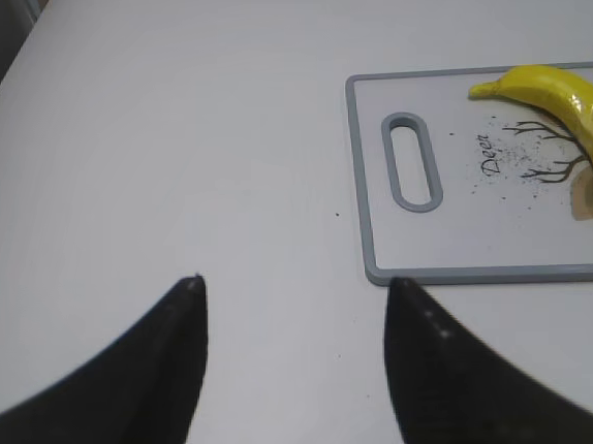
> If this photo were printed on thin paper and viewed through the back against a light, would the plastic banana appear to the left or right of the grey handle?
left
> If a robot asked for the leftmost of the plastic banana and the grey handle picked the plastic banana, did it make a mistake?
yes
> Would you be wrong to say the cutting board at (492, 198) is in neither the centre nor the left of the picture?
no
